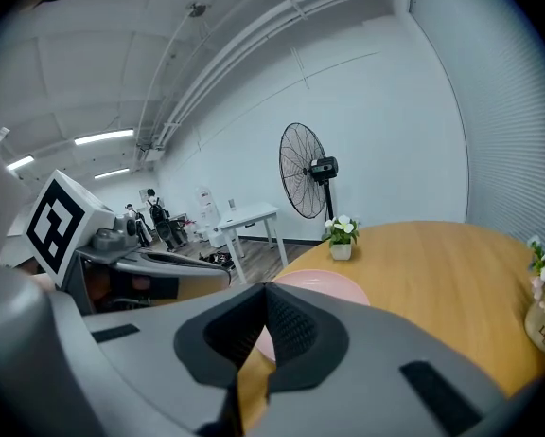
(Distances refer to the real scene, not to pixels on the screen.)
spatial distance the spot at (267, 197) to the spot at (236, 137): 1.11 m
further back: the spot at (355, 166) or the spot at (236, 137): the spot at (236, 137)
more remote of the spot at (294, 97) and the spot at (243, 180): the spot at (243, 180)
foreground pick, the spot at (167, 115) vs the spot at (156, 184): the spot at (167, 115)
